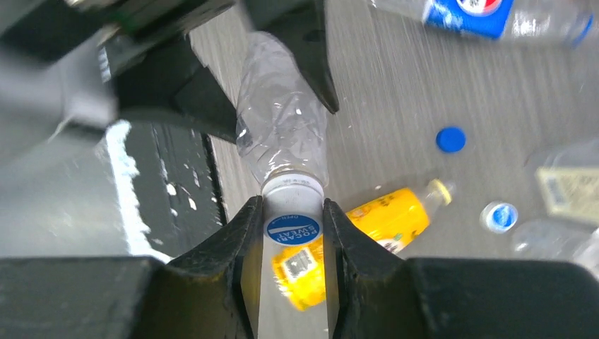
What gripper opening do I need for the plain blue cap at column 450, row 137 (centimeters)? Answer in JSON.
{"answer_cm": 3.2}
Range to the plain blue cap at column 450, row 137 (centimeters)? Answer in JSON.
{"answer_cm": 34.6}
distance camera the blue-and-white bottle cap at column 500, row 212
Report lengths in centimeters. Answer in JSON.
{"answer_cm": 34.0}
